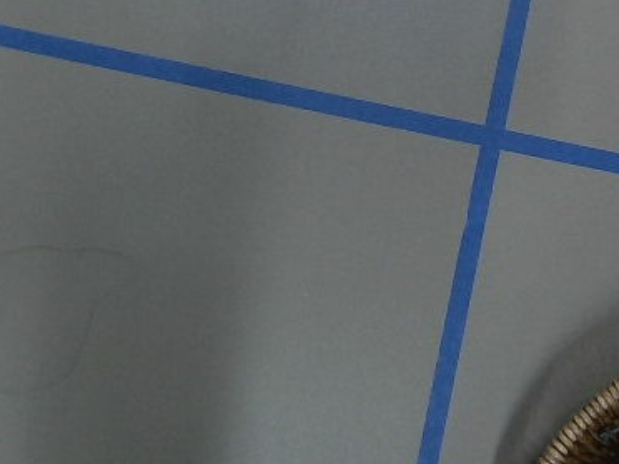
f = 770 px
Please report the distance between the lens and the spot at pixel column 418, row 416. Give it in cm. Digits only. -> 36.8
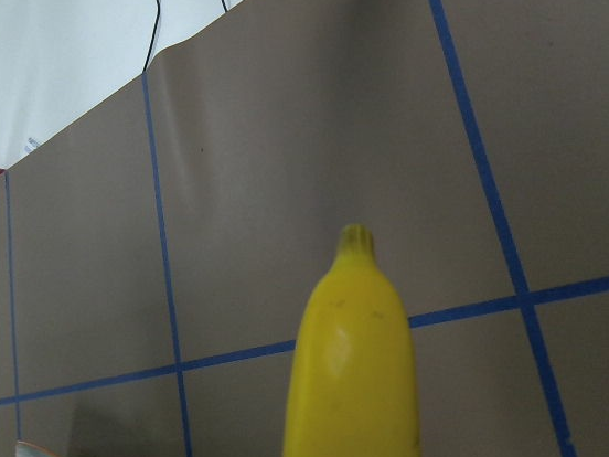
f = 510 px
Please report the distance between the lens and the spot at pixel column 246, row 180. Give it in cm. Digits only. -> 56.9
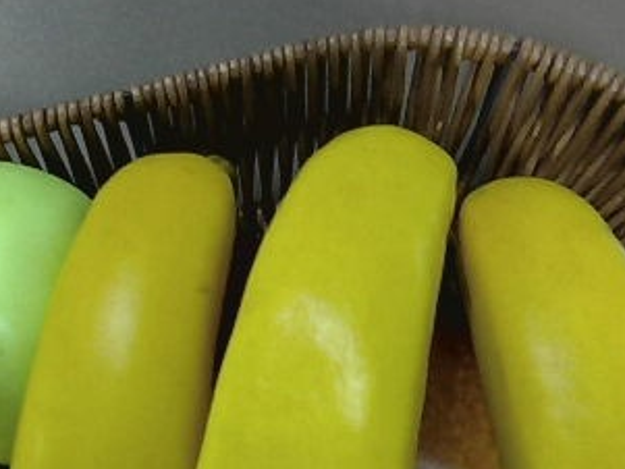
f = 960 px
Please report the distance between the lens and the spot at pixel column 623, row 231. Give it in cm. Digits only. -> 27.4
